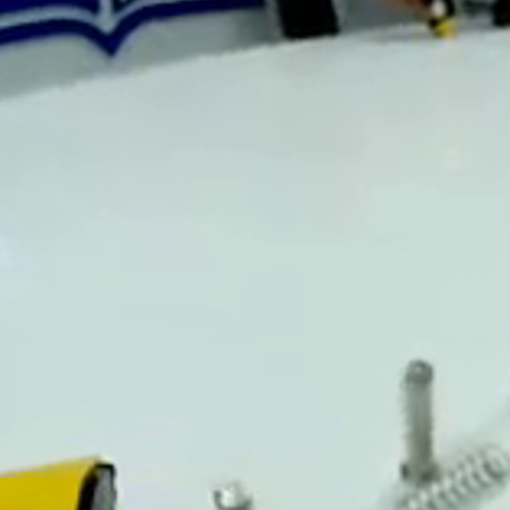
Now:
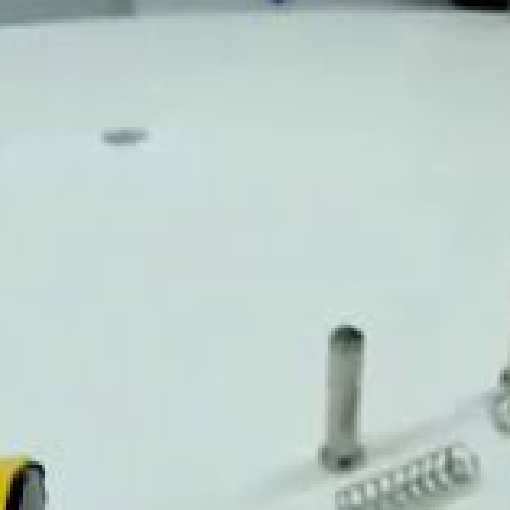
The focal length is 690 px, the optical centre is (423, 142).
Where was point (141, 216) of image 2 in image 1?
[0, 352]
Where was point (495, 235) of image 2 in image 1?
[364, 306]
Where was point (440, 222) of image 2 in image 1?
[305, 302]
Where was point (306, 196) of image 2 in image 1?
[163, 297]
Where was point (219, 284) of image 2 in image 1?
[93, 422]
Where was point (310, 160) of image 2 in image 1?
[160, 253]
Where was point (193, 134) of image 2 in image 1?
[38, 242]
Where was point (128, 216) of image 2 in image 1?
out of view
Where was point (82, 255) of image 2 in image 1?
out of view
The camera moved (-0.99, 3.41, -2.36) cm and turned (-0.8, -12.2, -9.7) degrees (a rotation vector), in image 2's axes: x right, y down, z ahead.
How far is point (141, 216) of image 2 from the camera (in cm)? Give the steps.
Same point in image 1: (0, 352)
Lens distortion: too large to triangulate
Depth by eye: about 40.4 cm
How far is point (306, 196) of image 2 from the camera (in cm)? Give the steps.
Same point in image 1: (163, 297)
Lens distortion: too large to triangulate
Depth by eye: about 46.0 cm
